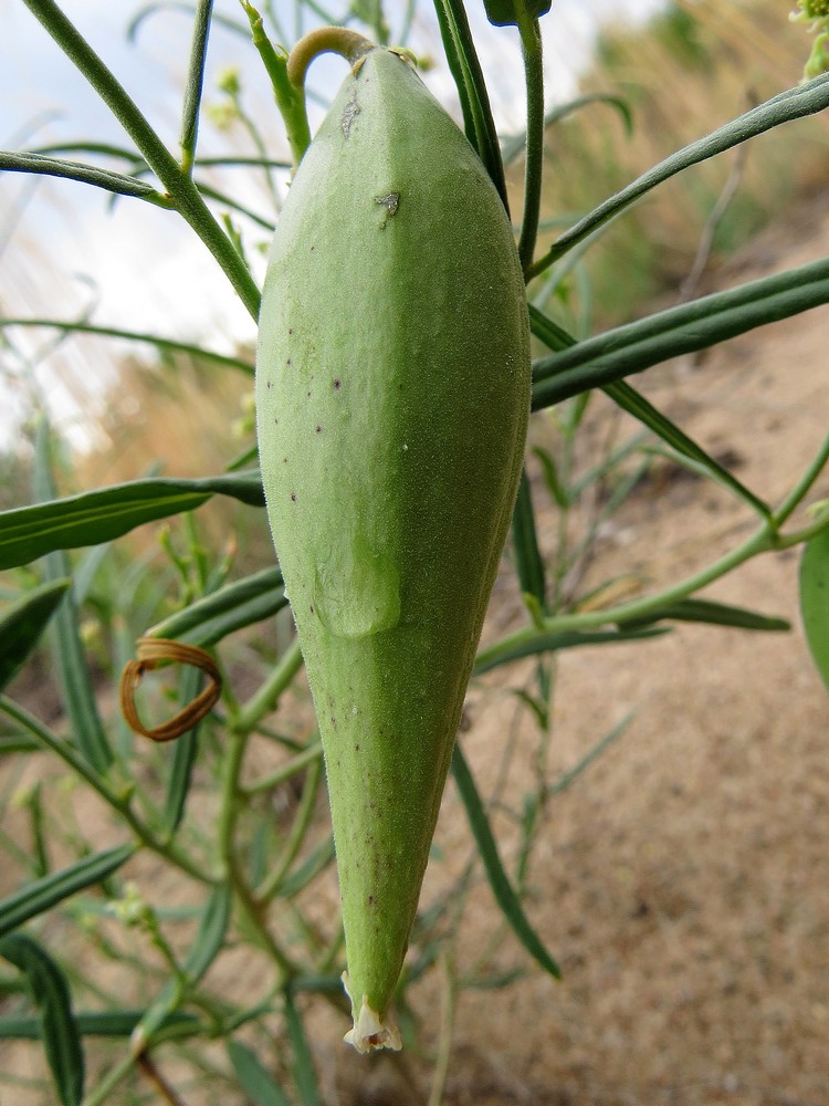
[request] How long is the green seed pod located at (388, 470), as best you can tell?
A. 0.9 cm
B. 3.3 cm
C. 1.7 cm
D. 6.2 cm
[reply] D
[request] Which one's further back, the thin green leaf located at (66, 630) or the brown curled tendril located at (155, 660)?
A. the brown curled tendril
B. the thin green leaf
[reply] B
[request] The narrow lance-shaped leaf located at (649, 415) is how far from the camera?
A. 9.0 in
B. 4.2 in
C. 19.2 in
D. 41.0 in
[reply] B
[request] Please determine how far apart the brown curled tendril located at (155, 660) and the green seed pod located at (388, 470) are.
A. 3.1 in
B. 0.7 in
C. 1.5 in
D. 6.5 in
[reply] C
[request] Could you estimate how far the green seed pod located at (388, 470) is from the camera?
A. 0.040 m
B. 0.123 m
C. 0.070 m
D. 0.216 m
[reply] C
